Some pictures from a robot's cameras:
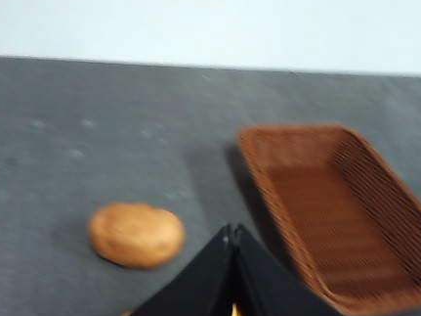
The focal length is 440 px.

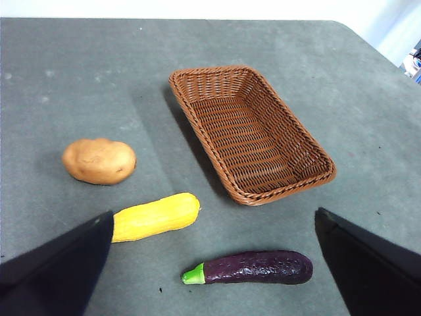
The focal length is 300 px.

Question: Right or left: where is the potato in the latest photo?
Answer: left

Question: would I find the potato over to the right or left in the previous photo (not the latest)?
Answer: left

